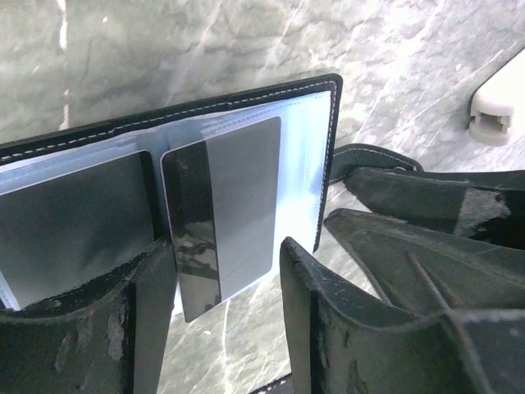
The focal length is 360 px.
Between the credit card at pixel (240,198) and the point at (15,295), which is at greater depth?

The credit card at pixel (240,198).

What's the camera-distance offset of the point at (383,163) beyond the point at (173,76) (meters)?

0.071 m.

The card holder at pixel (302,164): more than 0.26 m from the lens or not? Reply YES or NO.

NO.

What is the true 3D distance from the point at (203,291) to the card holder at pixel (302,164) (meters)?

0.075 m.

